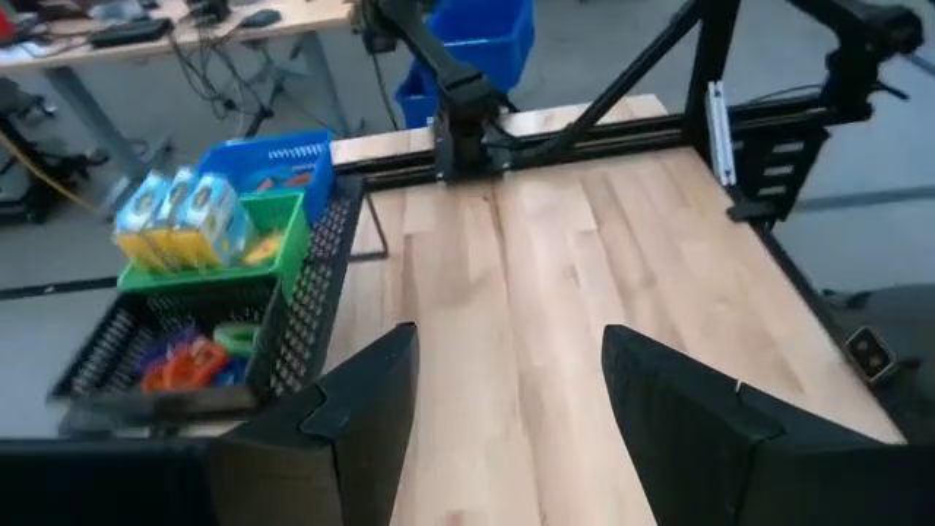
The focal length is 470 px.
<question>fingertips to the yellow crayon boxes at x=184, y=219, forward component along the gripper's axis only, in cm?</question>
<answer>29.0 centimeters</answer>
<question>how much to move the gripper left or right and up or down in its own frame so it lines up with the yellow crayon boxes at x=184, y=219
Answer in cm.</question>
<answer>left 25.4 centimeters; down 4.2 centimeters</answer>
